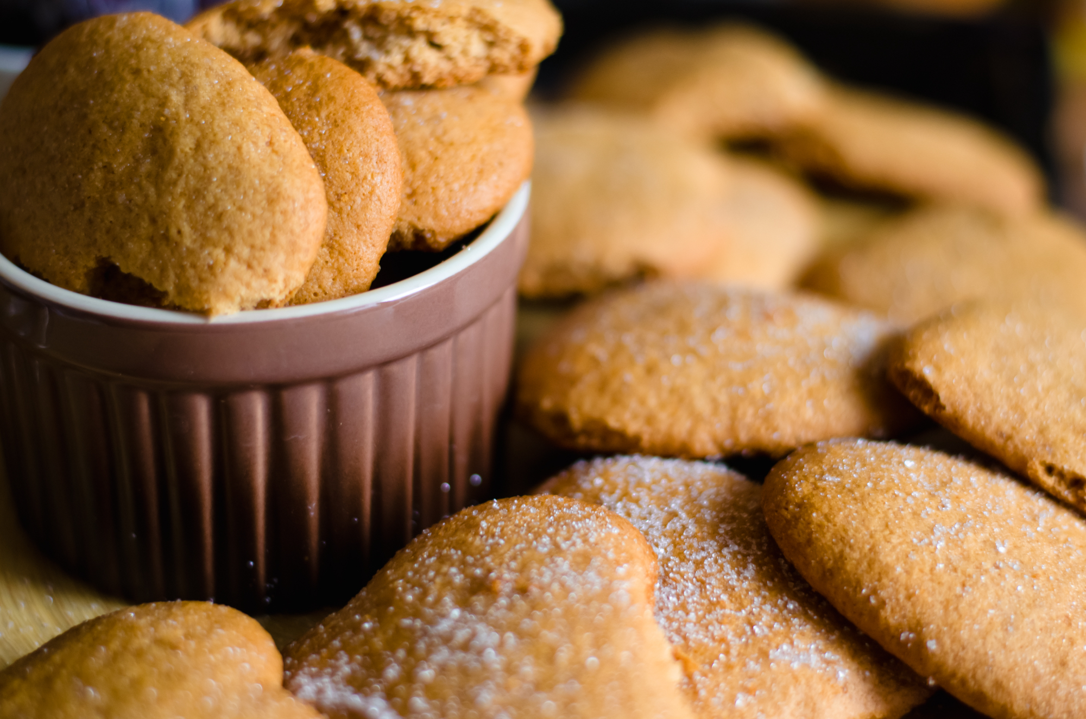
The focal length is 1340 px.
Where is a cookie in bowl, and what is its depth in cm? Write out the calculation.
Pixel: (341, 165)
Opposite edges: (321, 56), (362, 291)
Apparent size = sqrt((362 - 321)^2 + (291 - 56)^2) = 239 px
Physical size: about 3.7 cm
Depth = focal length * physical size / apparent size = 1340 * 3.7 / 239 = 20.7 cm
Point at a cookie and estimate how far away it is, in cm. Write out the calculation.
Pixel: (709, 372)
Opposite edges: (517, 379), (882, 369)
Apparent size = sqrt((882 - 517)^2 + (379 - 369)^2) = 365 px
Physical size: about 6.8 cm
Depth = focal length * physical size / apparent size = 1340 * 6.8 / 365 = 25.0 cm
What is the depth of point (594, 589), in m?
0.202
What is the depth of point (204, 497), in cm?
21.5
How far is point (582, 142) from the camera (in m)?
0.333
